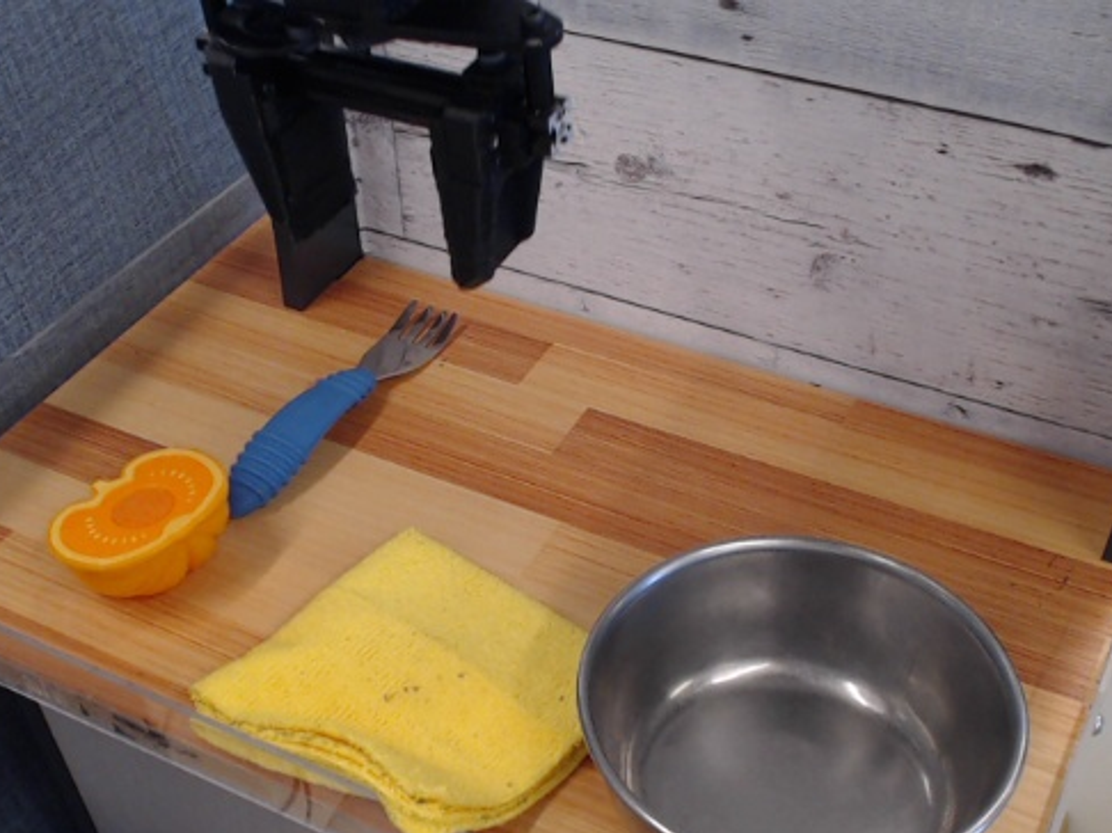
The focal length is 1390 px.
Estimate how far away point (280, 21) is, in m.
0.339
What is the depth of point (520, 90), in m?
0.306
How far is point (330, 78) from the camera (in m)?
0.330
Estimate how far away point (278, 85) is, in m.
0.340
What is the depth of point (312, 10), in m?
0.310
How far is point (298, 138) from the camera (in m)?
0.352
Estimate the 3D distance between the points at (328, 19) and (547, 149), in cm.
5.6
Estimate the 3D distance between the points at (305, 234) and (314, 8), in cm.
7.0
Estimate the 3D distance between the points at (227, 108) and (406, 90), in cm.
5.1
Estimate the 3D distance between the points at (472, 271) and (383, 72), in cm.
5.0
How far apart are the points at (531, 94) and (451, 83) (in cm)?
2.5
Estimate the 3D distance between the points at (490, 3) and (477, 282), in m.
0.065
